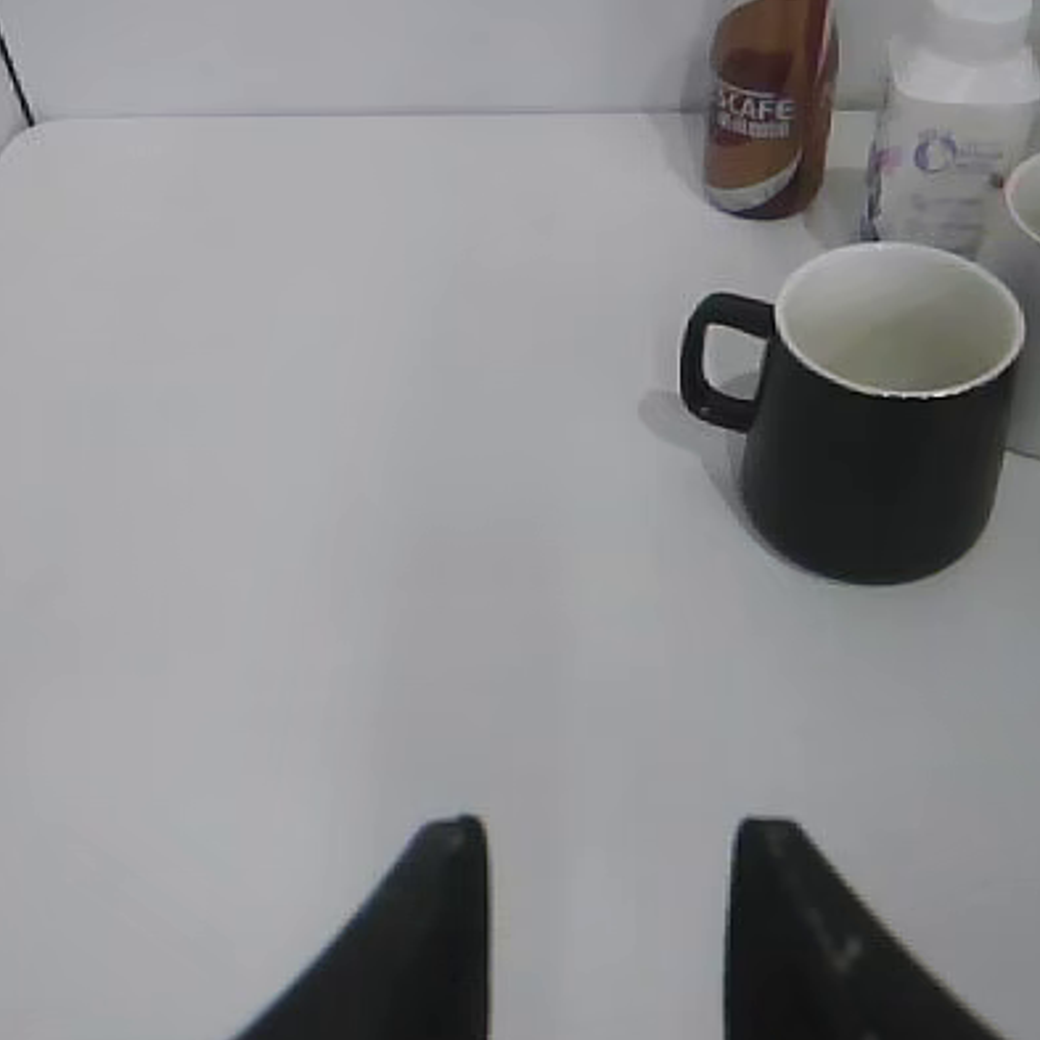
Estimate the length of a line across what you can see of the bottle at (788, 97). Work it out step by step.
Real span ≈ 5.1 cm
Edges: (715, 92), (831, 100)
Apparent span = sqrt((831 - 715)^2 + (100 - 92)^2) = 116 px
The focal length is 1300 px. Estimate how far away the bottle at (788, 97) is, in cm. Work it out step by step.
Distance from the camera = focal length * real span / apparent span = 1300 * 5.1 / 116 = 57.2 cm
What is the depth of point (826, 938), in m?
0.094
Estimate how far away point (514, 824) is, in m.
0.393
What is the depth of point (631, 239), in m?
0.599
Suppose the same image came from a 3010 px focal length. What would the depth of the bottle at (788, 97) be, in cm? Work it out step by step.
Distance from the camera = focal length * real span / apparent span = 3010 * 5.1 / 116 = 132.3 cm
